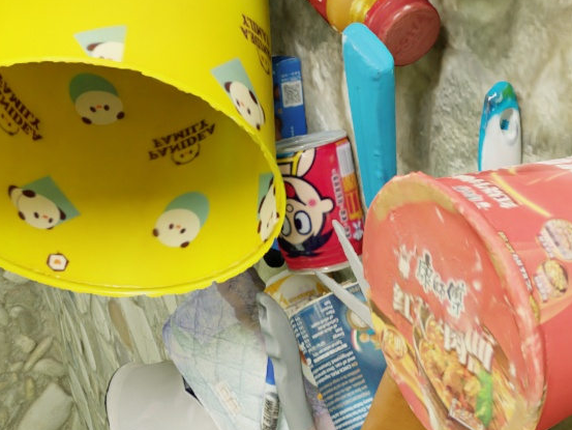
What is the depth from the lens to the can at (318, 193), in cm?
69.5
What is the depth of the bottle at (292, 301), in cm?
78.2
